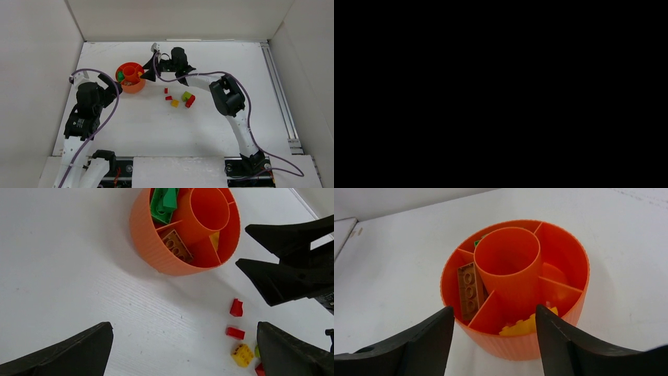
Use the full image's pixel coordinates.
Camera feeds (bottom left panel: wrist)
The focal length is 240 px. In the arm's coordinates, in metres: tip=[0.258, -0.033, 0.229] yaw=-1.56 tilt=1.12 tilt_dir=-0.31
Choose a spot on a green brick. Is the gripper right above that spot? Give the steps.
Green brick: at (164, 198)
Spot straight below the gripper: (100, 331)
Gap right in the picture ~ 0.044 m
Gap up in the picture ~ 0.157 m
Picture right, in the arm's axes = (cos(yaw), sin(yaw)) = (cos(-1.56), sin(-1.56)) = (0.011, -1.000)
Picture up, in the arm's axes = (-sin(yaw), cos(yaw)) = (1.000, 0.011)
Move = gap right * picture right + gap up * picture up = 0.044 * (0.011, -1.000) + 0.157 * (1.000, 0.011) = (0.157, -0.042) m
Target = tip + move = (0.258, -0.033) + (0.157, -0.042) = (0.415, -0.075) m
Distance to move = sqrt(0.157**2 + (-0.042)**2) = 0.163 m
Lined up (within 0.02 m)? 0.163 >= 0.02, so no
